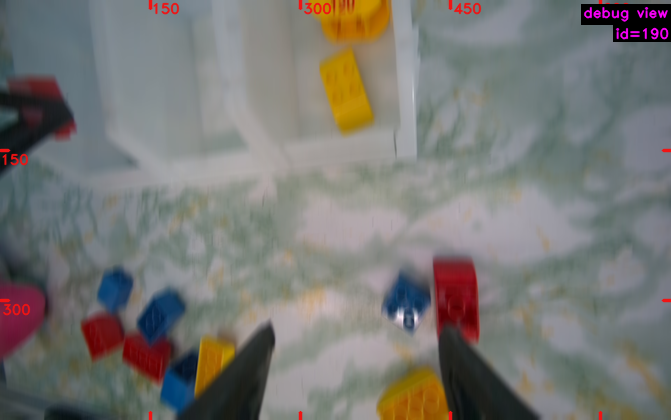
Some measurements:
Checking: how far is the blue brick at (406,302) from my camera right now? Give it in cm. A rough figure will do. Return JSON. {"value_cm": 20}
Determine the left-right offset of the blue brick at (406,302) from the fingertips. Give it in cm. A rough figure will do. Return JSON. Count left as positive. {"left_cm": -5}
